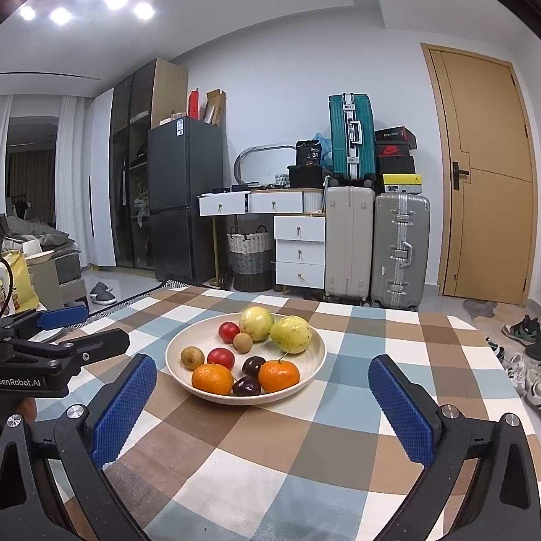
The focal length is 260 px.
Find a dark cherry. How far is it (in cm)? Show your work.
Pixel: (246, 386)
Edge pixels: (232, 387), (260, 385)
Size in the image = sqrt((260 - 232)^2 + (387 - 385)^2) = 28 px
Real size: about 3.1 cm
Depth = focal length * real size / size in the image = 260 * 3.1 / 28 = 28.8 cm
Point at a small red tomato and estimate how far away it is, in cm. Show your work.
Pixel: (221, 355)
Edge pixels: (209, 353), (235, 361)
Size in the image = sqrt((235 - 209)^2 + (361 - 353)^2) = 27 px
Real size: about 3.6 cm
Depth = focal length * real size / size in the image = 260 * 3.6 / 27 = 34.7 cm
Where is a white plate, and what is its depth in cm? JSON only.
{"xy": [202, 335], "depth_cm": 41.5}
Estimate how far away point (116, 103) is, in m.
2.56
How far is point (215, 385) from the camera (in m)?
0.27
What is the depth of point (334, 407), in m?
0.26
